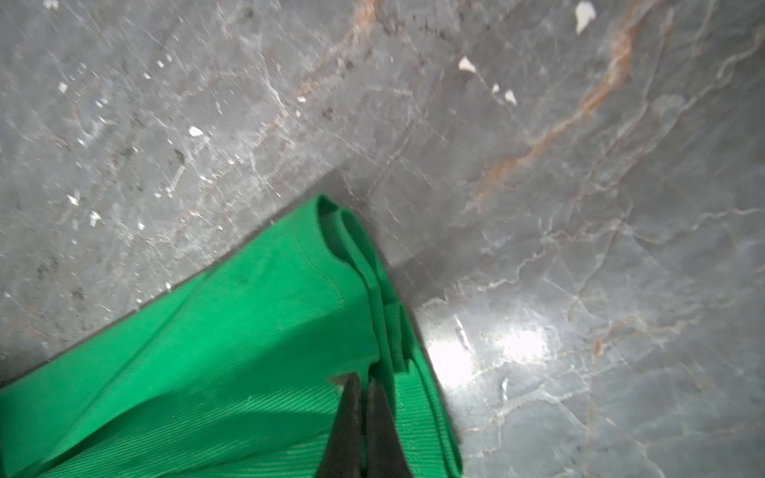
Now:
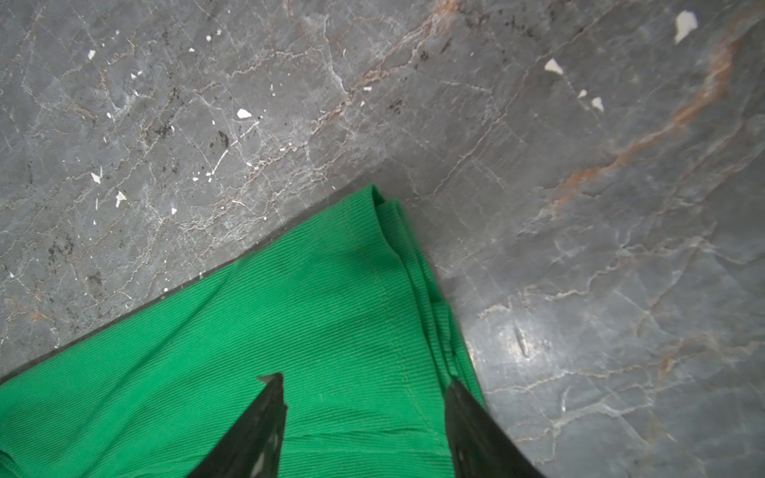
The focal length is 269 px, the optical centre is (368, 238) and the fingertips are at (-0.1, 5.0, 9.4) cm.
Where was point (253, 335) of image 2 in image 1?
[222, 342]
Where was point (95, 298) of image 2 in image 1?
[79, 312]
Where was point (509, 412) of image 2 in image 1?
[454, 403]
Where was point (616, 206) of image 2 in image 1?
[537, 195]
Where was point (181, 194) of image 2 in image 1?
[146, 210]
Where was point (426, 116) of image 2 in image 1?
[355, 121]
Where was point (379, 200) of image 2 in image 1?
[329, 209]
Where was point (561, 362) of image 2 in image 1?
[499, 351]
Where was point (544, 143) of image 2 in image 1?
[464, 138]
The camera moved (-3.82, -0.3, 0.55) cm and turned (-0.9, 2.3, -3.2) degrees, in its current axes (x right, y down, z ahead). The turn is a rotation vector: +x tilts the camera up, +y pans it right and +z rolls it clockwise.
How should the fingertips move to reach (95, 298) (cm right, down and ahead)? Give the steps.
Same point in image 1: (79, 312)
Lens distortion: small
Corrected for the turn = (79, 312) rotated by (0.9, -2.3, 3.2) degrees = (52, 294)
Disparity in x = 52 - 95 = -43 px
Pixels from centre = 52 - 368 = -316 px
Depth = (focal length * move right - pixels from centre * move ahead) / disparity = (269 * (-3.82) - (-316) * 0.55) / (-43) = (-1027.58 - (-173.8)) / (-43) = -853.78 / (-43) = 19.9 cm
Right of the camera ~ -20.2 cm
Down from the camera ~ 4.2 cm
From the fingertips = (right, down, depth) - fingertips = (-20.2, 4.2, 19.9) - (-0.1, 5.0, 9.4) = (-20.1, -0.8, 10.5) cm
Between the fingers? no
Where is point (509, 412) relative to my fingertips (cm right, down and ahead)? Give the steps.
Same point in image 1: (454, 403)
Lens distortion: small
Corrected for the turn = (454, 403) rotated by (0.9, -2.3, 3.2) degrees = (433, 400)
Disparity in x = 433 - 509 = -76 px
Pixels from centre = 433 - 368 = 65 px
Depth = (focal length * move right - pixels from centre * move ahead) / disparity = (269 * (-3.82) - 65 * 0.55) / (-76) = (-1027.58 - 35.75) / (-76) = -1063.33 / (-76) = 14.0 cm
Right of the camera ~ 7.3 cm
Down from the camera ~ 8.5 cm
From the fingertips = (right, down, depth) - fingertips = (7.3, 8.5, 14.0) - (-0.1, 5.0, 9.4) = (7.4, 3.5, 4.6) cm
Between the fingers? no
